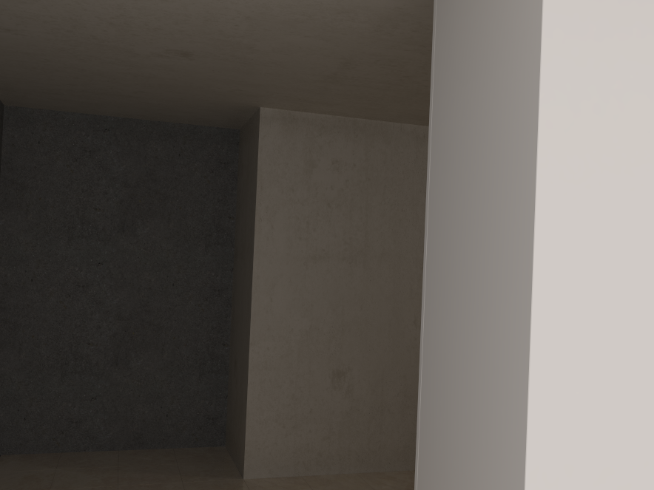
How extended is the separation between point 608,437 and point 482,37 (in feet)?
3.69

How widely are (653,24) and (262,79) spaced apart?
2427 millimetres

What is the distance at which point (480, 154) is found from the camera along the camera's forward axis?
1845 millimetres

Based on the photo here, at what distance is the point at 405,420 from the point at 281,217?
1.71 metres

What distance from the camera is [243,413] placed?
448 centimetres

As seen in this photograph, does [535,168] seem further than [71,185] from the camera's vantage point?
No

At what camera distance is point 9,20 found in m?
2.99

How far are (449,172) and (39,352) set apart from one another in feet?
12.4

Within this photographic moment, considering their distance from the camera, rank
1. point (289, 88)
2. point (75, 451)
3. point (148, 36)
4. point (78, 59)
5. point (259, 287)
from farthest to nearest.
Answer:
point (75, 451) → point (259, 287) → point (289, 88) → point (78, 59) → point (148, 36)

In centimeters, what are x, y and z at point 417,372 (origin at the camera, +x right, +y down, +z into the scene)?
(66, 92, 474)

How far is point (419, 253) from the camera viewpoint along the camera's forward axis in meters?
4.76

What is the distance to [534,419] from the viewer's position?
62.0 inches

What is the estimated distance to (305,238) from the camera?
14.8ft

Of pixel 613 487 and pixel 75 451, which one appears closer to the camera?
pixel 613 487

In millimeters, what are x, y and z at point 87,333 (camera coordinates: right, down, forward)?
(-1769, 656, 4824)

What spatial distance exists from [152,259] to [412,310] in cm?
199

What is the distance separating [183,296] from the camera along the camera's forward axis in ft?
16.5

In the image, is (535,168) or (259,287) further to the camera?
(259,287)

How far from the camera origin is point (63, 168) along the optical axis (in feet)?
15.7

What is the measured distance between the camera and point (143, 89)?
4.09 metres

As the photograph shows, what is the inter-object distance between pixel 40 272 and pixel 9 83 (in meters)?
1.37

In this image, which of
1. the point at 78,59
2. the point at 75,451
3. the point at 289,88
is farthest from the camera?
the point at 75,451

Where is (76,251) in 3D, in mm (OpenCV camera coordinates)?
(-1843, 49, 4811)
